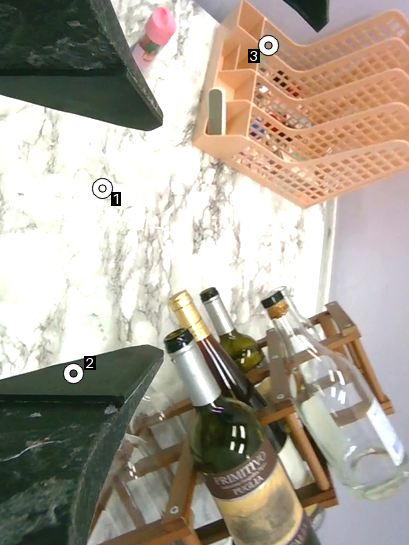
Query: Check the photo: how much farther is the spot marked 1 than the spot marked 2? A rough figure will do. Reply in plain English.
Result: 0.45 meters more distance.
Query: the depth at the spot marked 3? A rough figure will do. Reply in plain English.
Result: About 0.81 meters.
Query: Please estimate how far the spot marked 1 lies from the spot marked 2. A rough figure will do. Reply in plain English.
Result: Just about 0.49 meters.
